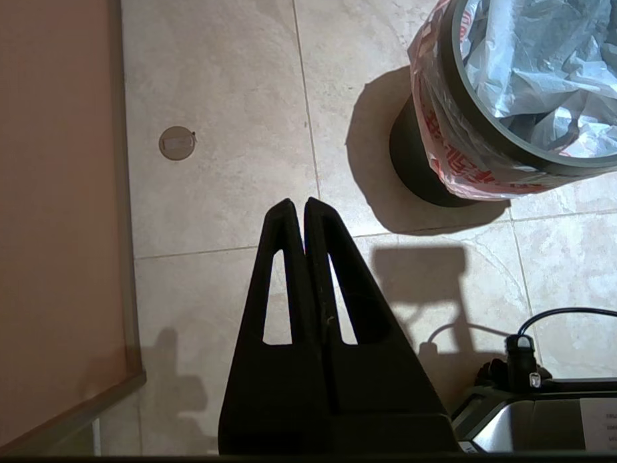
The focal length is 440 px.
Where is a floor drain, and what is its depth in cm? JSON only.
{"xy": [177, 139], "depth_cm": 72.3}
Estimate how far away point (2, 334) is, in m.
0.364
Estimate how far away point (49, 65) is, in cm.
47.0
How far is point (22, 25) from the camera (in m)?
0.420
